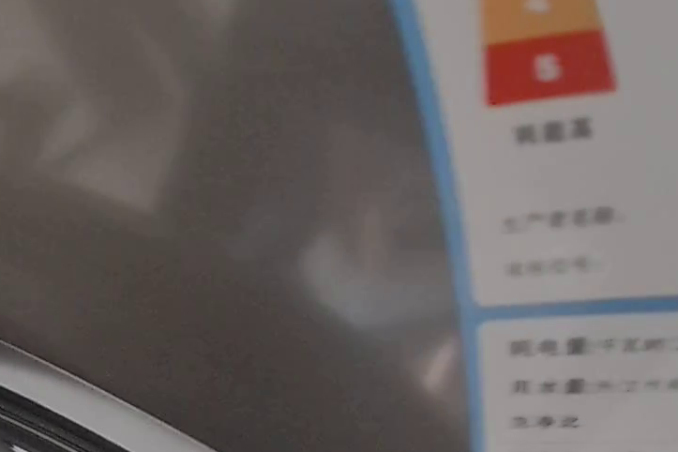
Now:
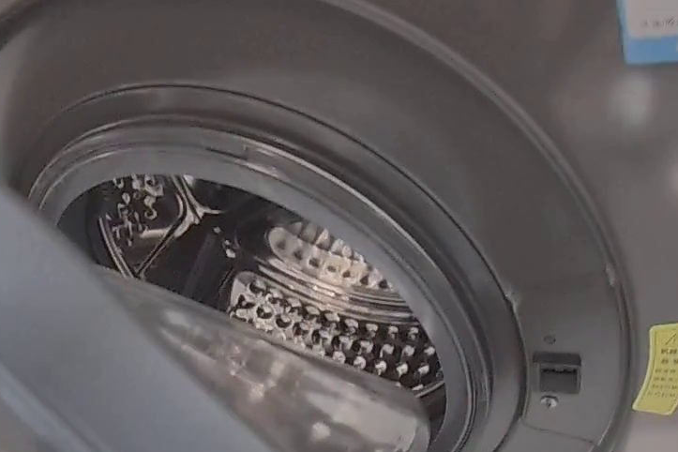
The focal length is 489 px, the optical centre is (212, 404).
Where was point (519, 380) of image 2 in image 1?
out of view
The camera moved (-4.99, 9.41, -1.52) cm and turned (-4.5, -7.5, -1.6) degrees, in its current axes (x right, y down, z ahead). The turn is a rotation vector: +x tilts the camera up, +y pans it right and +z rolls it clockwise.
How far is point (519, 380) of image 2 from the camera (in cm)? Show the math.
Same point in image 1: out of view, so can't triangulate
Estimated depth ~ 20.3 cm
